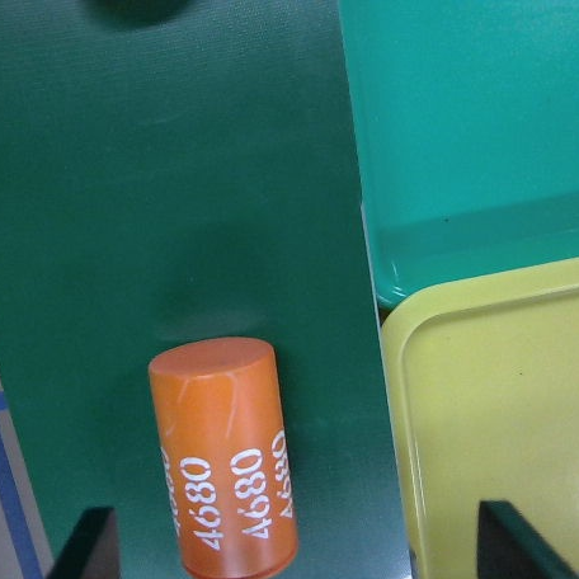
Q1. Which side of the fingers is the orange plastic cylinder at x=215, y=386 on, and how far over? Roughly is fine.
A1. 1 in left

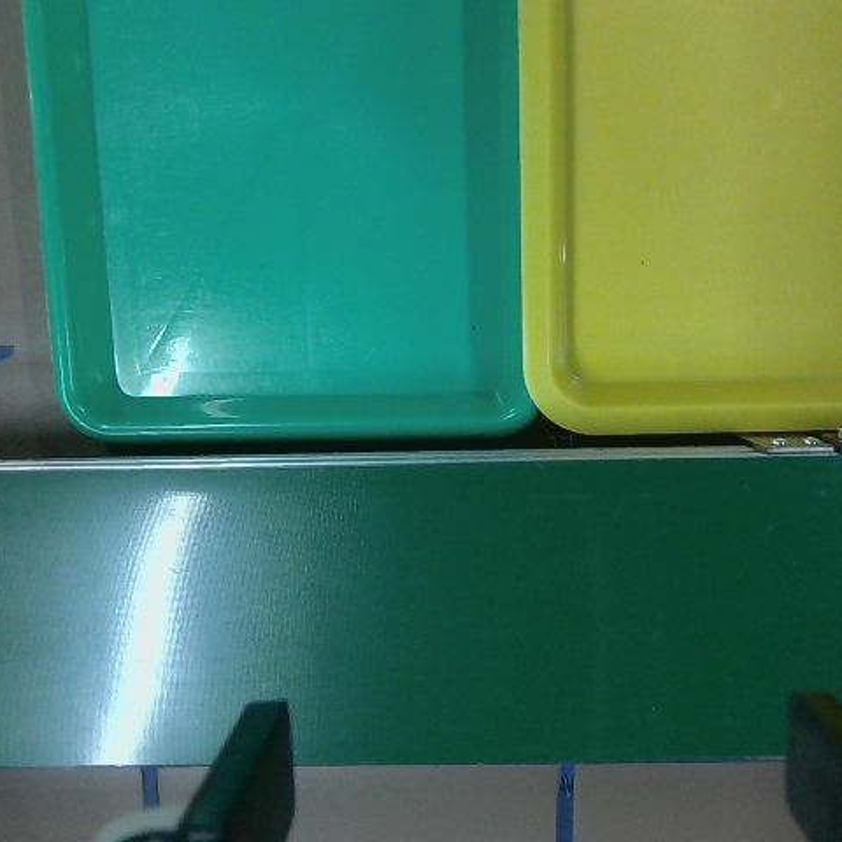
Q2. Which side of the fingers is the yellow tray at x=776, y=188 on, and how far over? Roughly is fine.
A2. 6 in right

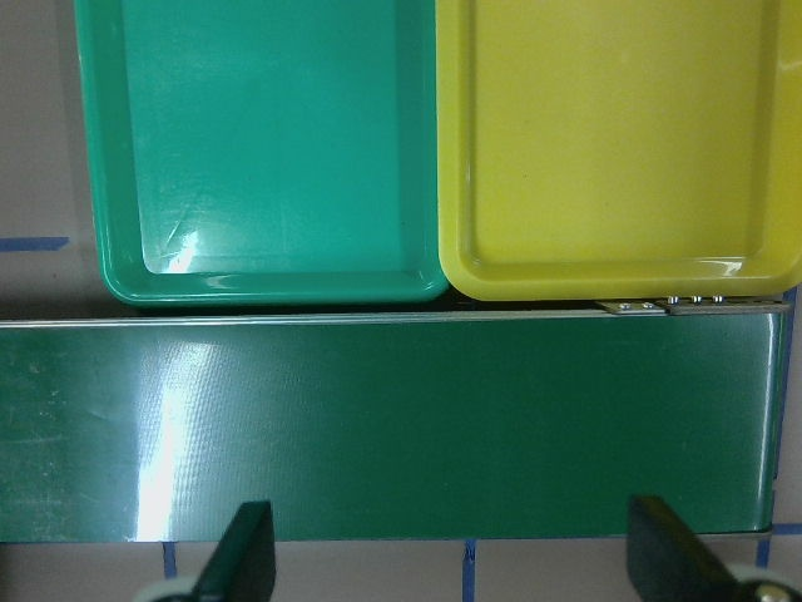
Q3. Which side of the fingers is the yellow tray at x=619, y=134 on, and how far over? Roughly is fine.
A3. 6 in right

